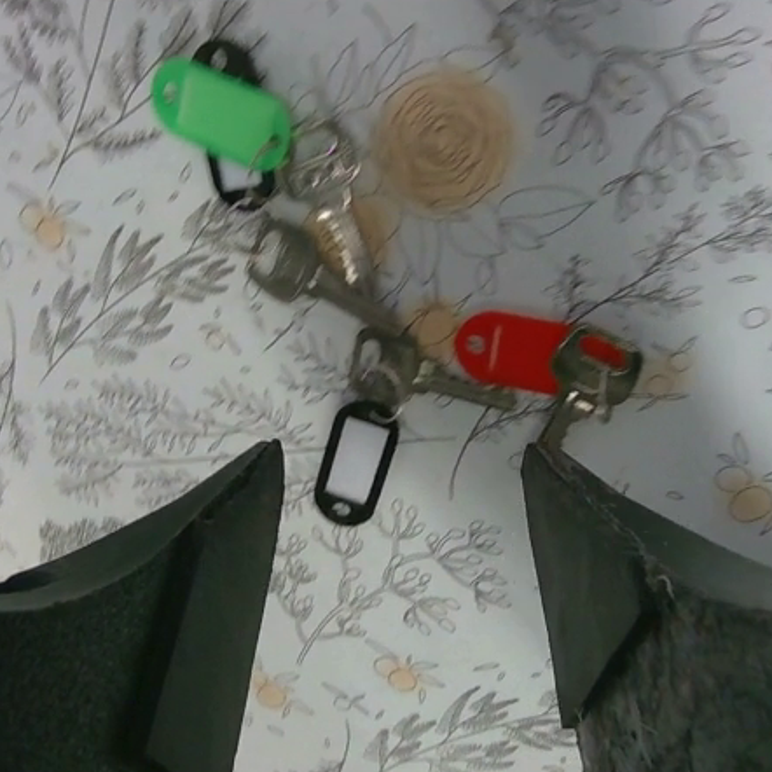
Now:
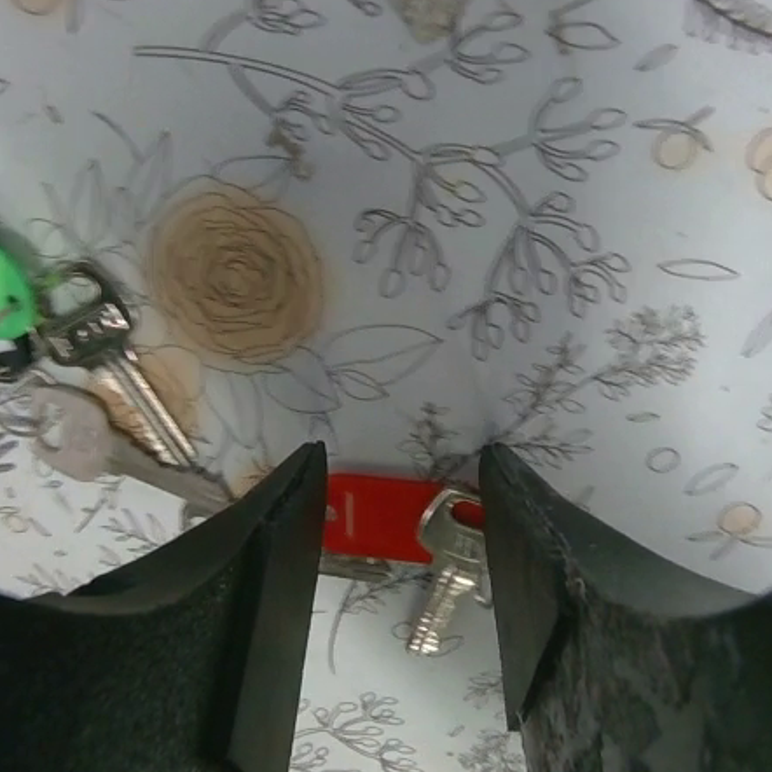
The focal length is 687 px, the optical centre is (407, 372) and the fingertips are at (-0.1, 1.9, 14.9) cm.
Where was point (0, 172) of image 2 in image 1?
[280, 46]
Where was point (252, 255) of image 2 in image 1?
[458, 124]
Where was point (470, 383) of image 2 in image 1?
[610, 240]
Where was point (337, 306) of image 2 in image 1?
[517, 169]
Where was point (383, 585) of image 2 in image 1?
[509, 416]
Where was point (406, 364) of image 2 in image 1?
[562, 220]
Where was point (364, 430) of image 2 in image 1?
[519, 274]
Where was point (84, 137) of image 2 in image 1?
[350, 24]
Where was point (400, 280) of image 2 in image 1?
[569, 151]
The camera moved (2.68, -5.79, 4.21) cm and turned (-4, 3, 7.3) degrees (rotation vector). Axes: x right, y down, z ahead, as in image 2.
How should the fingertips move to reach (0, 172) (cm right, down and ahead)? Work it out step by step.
Match in image 1: (280, 46)
Lens distortion: small
Without the rotation = (280, 46) rotated by (4, -3, -7.3) degrees = (191, 3)
Disparity in x = 191 − 0 = 191 px
Pixels from centre = 191 − 407 = -216 px
Depth = (focal length × move right − pixels from centre × move ahead) ÷ disparity = (687 × 2.68 − (-216) × 4.21) ÷ 191 = (1841.16 − (-909.36)) ÷ 191 = 2750.52 ÷ 191 = 14.4 cm
Right of the camera ≈ -8.7 cm
Down from the camera ≈ -4.3 cm
Offset = (right, down, depth) − fingertips = (-8.7, -4.3, 14.4) − (-0.1, 1.9, 14.9) = (-8.6, -6.2, -0.5) cm
Would the fingertips close on that exact spot? no
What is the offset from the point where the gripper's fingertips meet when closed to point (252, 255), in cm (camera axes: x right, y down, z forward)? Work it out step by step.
Match in image 1: (458, 124)
Lens distortion: small
Without the rotation = (458, 124) rotated by (4, -3, -7.3) degrees = (387, 66)
Disparity in y = 66 − 255 = -189 px
Pixels from centre = 66 − 372 = -306 px
Depth = (focal length × move down − pixels from centre × move ahead) ÷ disparity = (687 × (-5.79) − (-306) × 4.21) ÷ (-189) = (-3977.73 − (-1288.26)) ÷ (-189) = -2689.47 ÷ (-189) = 14.2 cm
Right of the camera = (x − centre x) × depth ÷ focal length = (252 − 407) × 14.2 ÷ 687 = -3.2 cm
Down from the camera = (y − centre y) × depth ÷ focal length = (255 − 372) × 14.2 ÷ 687 = -2.4 cm
Offset = (right, down, depth) − fingertips = (-3.2, -2.4, 14.2) − (-0.1, 1.9, 14.9) = (-3.1, -4.3, -0.7) cm
Would the fingertips close on that exact spot? no
